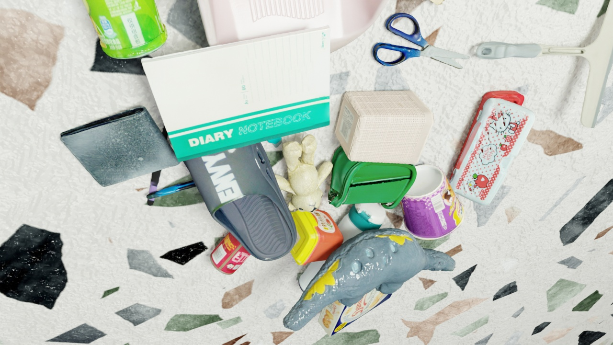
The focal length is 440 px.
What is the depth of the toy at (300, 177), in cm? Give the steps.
Edge pixels: (307, 134), (307, 211)
Actual size ≈ 11.9 cm
Apparent size = 211 − 134 = 77 px
Depth = focal length × actual size ÷ apparent size = 440 × 11.9 ÷ 77 = 68.0 cm
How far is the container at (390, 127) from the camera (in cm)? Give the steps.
Edge pixels: (335, 127), (431, 127)
Actual size ≈ 14.3 cm
Apparent size = 431 − 335 = 96 px
Depth = focal length × actual size ÷ apparent size = 440 × 14.3 ÷ 96 = 65.5 cm
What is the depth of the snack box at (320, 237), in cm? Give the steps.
Edge pixels: (316, 209), (316, 261)
Actual size ≈ 8.9 cm
Apparent size = 261 − 209 = 52 px
Depth = focal length × actual size ÷ apparent size = 440 × 8.9 ÷ 52 = 75.3 cm
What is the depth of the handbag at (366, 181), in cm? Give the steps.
Edge pixels: (331, 177), (415, 177)
Actual size ≈ 14.0 cm
Apparent size = 415 − 331 = 84 px
Depth = focal length × actual size ÷ apparent size = 440 × 14.0 ÷ 84 = 73.3 cm
